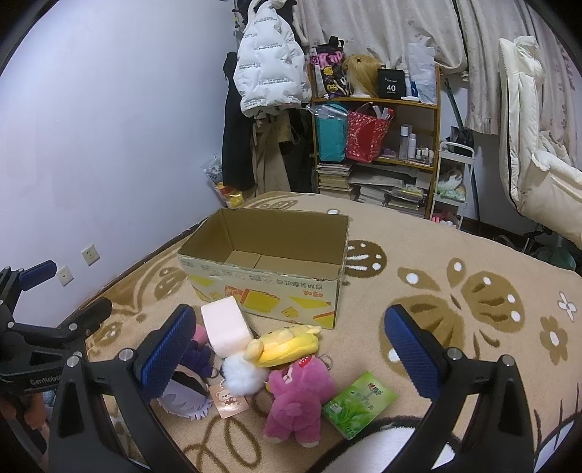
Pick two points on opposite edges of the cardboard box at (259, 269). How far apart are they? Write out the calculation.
True span ≈ 18.2 cm
Edges: (253, 313), (268, 209)
Span in the image = √((268 − 253)² + (313 − 209)²) = 105 px
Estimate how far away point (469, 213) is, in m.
1.13
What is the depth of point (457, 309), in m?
0.29
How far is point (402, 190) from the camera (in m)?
1.12
